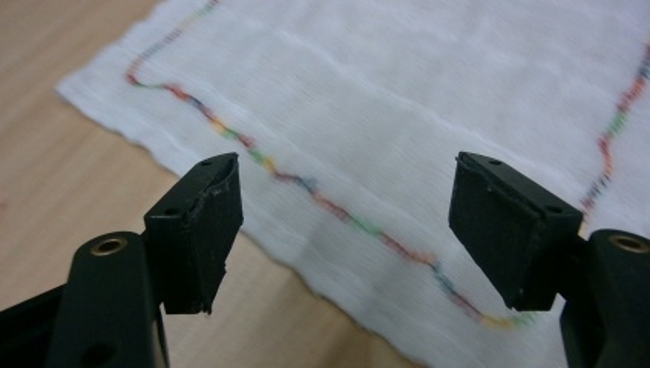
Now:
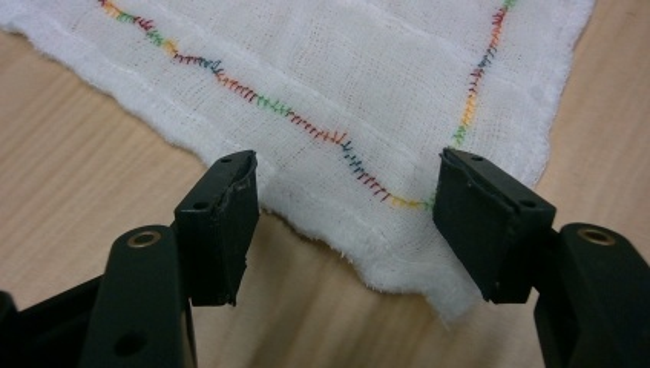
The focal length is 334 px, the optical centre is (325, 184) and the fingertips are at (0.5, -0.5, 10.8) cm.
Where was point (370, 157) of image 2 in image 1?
[459, 277]
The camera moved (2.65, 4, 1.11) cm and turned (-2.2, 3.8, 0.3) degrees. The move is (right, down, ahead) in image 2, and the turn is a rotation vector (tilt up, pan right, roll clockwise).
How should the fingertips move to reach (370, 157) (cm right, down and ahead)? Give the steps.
Match in image 1: (459, 277)
Lens distortion: small
Without the rotation = (459, 277) rotated by (2.2, -3.8, -0.3) degrees = (433, 261)
Parallax in y = 261 - 157 = 104 px
Pixels from centre = 261 - 184 = 77 px
Depth = (focal length × move down - pixels from centre × move ahead) / parallax = (334 × 4 - 77 × 1.11) / 104 = (1336 - 85.47) / 104 = 1250.53 / 104 = 12.0 cm
Right of the camera = (x - centre x) × depth / focal length = (370 - 325) × 12.0 / 334 = 1.6 cm
Down from the camera = (y - centre y) × depth / focal length = (157 - 184) × 12.0 / 334 = -1.0 cm
Offset = (right, down, depth) - fingertips = (1.6, -1.0, 12.0) - (0.5, -0.5, 10.8) = (1.1, -0.5, 1.2) cm
If I closed now, would that point be between the fingertips? maybe
